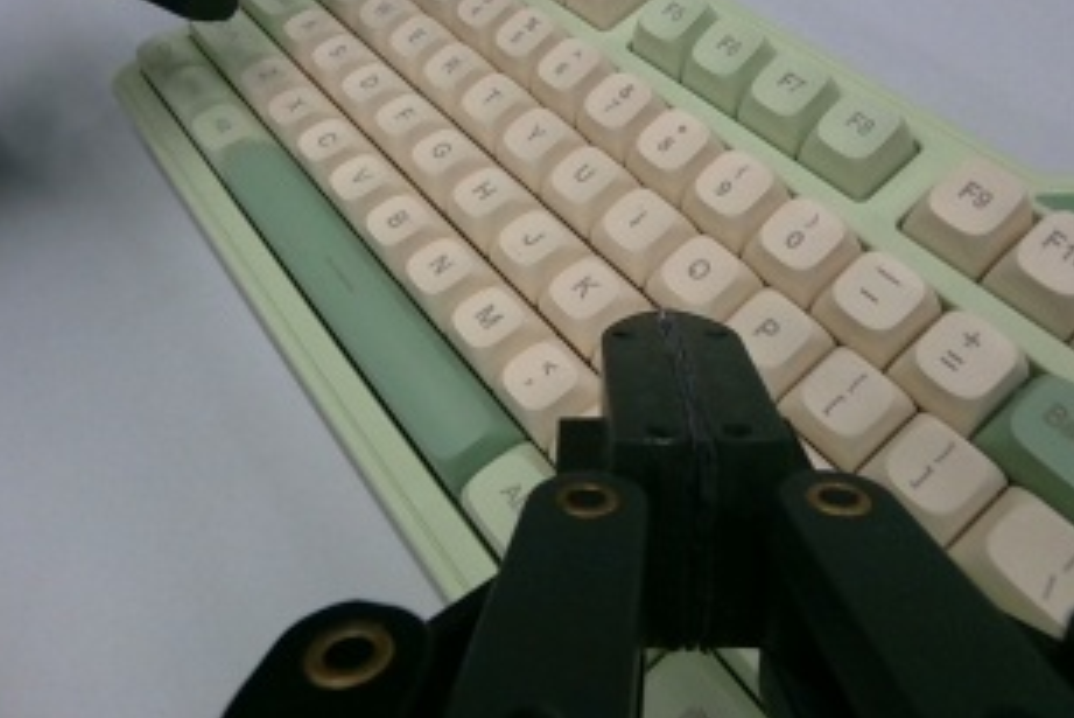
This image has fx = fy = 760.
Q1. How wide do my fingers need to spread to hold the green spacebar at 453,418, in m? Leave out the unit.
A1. 0.018

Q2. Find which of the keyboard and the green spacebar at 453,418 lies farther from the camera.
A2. keyboard

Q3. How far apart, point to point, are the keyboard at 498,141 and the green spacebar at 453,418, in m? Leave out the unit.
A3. 0.074

